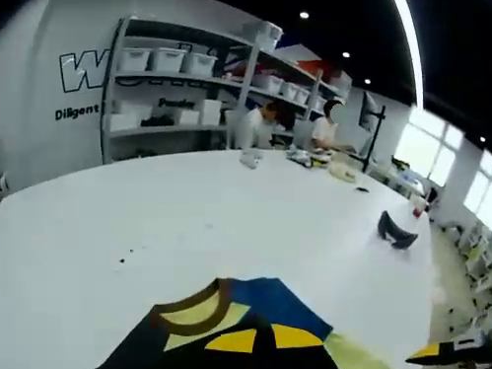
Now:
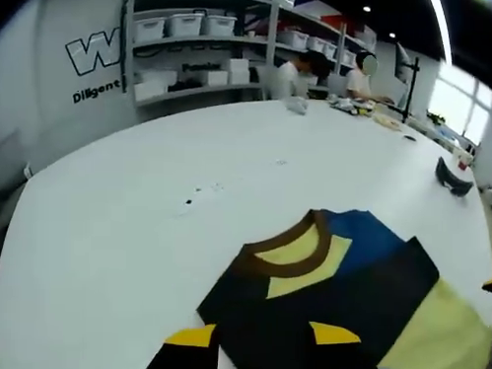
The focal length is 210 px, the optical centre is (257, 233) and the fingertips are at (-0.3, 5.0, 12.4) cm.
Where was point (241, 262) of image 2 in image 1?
[149, 320]
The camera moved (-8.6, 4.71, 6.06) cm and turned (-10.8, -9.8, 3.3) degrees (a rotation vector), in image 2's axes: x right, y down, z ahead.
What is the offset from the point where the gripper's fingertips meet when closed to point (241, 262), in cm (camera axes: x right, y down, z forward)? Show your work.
Match in image 1: (149, 320)
Lens distortion: too large to triangulate
Estimated depth ≈ 24.7 cm
Right of the camera = (x - centre x) × depth / focal length = (241 - 257) × 24.7 / 210 = -1.9 cm
Down from the camera = (y - centre y) × depth / focal length = (262 - 233) × 24.7 / 210 = 3.4 cm
From the fingertips = (right, down, depth) - fingertips = (-1.9, 3.4, 24.7) - (-0.3, 5.0, 12.4) = (-1.6, -1.6, 12.3) cm
Between the fingers? no
